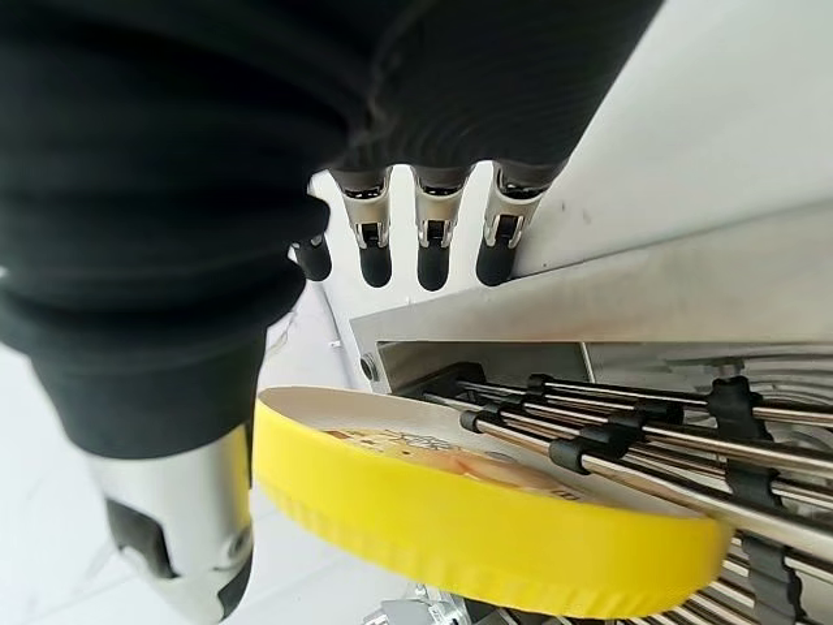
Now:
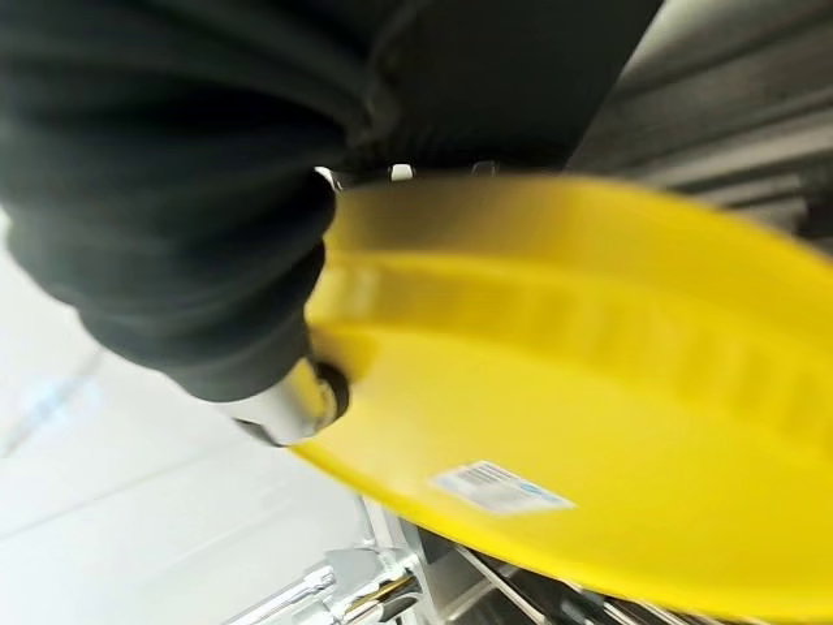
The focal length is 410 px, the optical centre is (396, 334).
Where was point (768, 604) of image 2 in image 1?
out of view
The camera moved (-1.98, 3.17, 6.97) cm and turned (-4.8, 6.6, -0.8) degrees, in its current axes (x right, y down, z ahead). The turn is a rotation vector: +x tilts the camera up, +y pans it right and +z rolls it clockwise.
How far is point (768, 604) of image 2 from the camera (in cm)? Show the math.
In image 1: out of view, so can't triangulate
Estimated depth ≈ 13.8 cm
